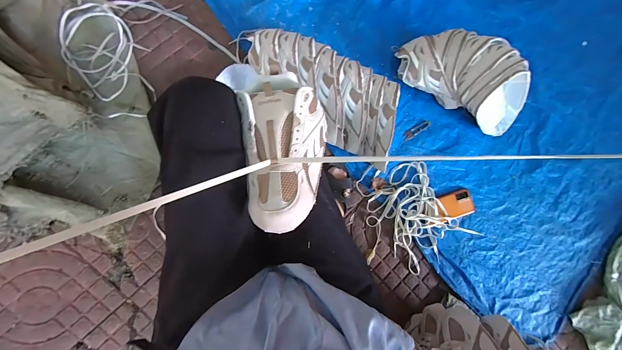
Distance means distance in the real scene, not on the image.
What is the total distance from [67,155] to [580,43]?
162.4 cm

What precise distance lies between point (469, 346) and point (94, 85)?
40.32 inches

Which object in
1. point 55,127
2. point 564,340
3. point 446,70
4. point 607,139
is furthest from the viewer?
point 607,139

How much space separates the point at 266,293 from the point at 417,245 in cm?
57.5

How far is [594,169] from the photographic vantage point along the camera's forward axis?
35.42 inches

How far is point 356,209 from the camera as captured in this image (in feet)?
2.597

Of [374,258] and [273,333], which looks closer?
[273,333]

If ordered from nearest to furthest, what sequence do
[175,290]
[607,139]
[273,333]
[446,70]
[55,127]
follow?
[273,333] → [175,290] → [55,127] → [446,70] → [607,139]

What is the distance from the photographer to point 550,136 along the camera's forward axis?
88.2 cm

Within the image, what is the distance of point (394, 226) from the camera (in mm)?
784

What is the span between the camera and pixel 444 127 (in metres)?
0.851

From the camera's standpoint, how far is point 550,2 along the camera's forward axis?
956 mm

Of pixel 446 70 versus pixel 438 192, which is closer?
pixel 446 70

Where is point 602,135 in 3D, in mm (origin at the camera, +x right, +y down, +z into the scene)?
(981, -133, 902)

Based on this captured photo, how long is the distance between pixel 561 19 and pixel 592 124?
1.282 feet

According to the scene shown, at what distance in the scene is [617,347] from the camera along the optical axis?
0.784 meters

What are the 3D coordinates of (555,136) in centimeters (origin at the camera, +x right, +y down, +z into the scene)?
(80.6, -12.8, 88.5)

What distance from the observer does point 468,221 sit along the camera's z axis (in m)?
0.826

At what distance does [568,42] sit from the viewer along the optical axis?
939mm

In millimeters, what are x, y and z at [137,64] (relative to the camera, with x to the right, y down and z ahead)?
(-467, -296, 721)

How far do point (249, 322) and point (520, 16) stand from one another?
1.257 metres

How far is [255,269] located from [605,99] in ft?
4.317

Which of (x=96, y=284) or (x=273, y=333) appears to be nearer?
(x=273, y=333)
